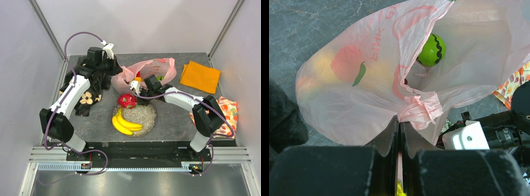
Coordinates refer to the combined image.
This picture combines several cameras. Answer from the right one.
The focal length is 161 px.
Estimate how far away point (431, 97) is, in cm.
15.6
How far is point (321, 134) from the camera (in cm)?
34.6
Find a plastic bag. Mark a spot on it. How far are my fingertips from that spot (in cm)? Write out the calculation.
Where the fingertips would meet: at (399, 118), depth: about 14.9 cm
Plastic bag: at (350, 94), depth: about 30.6 cm
Ahead = object depth - fingertip depth = 30.6 - 14.9 = 15.7 cm
Right of the fingertips: about -9.6 cm
Down from the fingertips: about -2.7 cm
Straight-line distance = sqrt(ahead^2 + right^2 + down^2) = sqrt(15.7^2 + (-9.6)^2 + (-2.7)^2) = 18.6 cm
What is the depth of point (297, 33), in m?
0.36
